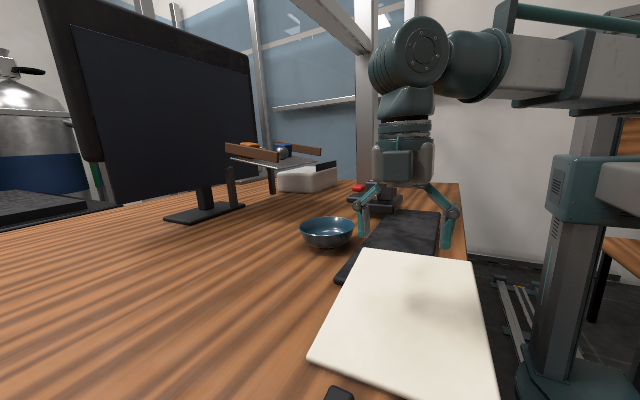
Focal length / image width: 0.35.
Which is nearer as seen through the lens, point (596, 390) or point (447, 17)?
point (596, 390)

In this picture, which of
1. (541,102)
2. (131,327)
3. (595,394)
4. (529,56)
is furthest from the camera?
(595,394)

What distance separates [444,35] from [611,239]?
1.642 metres

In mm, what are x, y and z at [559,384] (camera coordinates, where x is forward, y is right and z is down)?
(739, 740, 570)

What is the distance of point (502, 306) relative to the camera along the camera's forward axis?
142.4 centimetres

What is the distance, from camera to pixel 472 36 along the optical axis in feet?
0.862

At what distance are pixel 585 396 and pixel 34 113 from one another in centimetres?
354.8

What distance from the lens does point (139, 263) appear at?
0.604 m

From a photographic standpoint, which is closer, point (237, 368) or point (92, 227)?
point (237, 368)

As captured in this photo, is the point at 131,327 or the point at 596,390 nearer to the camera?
the point at 131,327

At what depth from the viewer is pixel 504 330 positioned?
49.36 inches

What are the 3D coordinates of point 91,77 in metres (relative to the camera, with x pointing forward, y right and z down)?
(0.651, -0.623, -0.334)

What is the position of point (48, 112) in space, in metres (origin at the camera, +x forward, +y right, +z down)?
(1.989, -2.260, -0.728)

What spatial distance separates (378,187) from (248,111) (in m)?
1.014

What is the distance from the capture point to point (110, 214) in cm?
110.8

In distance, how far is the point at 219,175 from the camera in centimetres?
103.3

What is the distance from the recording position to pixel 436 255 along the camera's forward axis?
0.561 metres

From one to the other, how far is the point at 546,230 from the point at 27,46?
6.138 metres

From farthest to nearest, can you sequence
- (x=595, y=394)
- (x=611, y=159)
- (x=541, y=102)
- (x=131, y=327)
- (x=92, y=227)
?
1. (x=92, y=227)
2. (x=595, y=394)
3. (x=611, y=159)
4. (x=131, y=327)
5. (x=541, y=102)

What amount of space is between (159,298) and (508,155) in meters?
2.150

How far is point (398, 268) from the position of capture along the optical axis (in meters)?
0.451

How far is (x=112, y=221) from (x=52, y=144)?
7.524ft

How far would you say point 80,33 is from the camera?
2.057ft
